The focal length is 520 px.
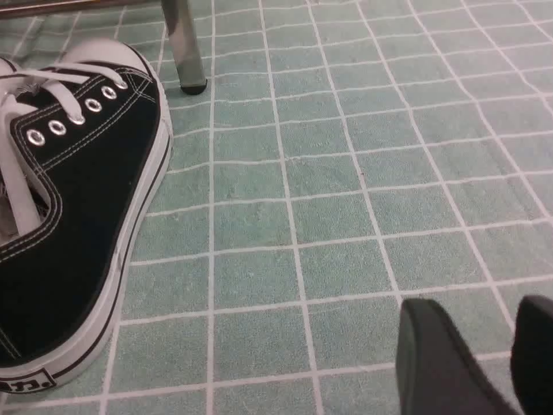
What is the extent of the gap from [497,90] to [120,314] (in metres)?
0.32

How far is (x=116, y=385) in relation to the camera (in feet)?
0.83

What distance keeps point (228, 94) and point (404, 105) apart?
0.479 feet

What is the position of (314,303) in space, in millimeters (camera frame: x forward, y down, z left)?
(277, 51, -20)

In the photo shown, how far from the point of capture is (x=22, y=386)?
0.24 meters

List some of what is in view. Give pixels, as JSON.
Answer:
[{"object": "black lace-up sneaker", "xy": [44, 219]}]

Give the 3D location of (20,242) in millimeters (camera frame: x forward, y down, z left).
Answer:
(231, 16, 114)

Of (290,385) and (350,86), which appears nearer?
(290,385)

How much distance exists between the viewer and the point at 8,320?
9.03 inches

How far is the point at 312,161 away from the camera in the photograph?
36.7 cm

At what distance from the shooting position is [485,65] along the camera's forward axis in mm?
438

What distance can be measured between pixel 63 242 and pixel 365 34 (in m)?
0.36

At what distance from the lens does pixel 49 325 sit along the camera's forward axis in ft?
0.78

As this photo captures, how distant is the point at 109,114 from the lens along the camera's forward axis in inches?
12.20

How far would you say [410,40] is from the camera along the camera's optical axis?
481 mm

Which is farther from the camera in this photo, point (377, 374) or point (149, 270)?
point (149, 270)

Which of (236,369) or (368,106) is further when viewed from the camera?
(368,106)

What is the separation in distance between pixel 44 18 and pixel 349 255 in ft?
1.75
